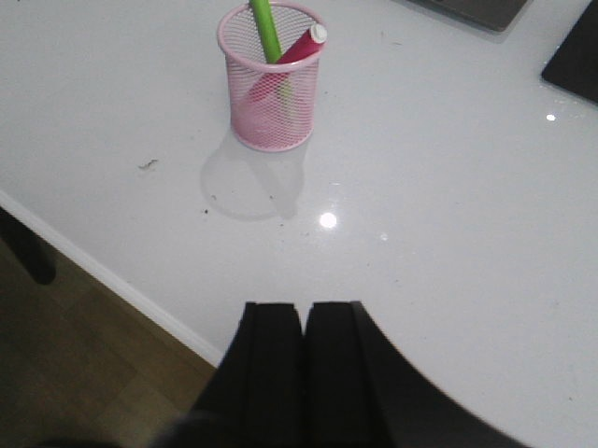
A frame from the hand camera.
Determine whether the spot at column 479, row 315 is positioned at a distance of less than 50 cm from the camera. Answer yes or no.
Yes.
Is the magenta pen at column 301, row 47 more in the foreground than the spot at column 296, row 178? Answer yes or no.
Yes.
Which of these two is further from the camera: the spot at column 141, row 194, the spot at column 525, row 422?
The spot at column 141, row 194.
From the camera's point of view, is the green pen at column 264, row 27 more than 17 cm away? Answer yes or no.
Yes.
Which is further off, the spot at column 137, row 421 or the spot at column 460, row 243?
The spot at column 137, row 421.
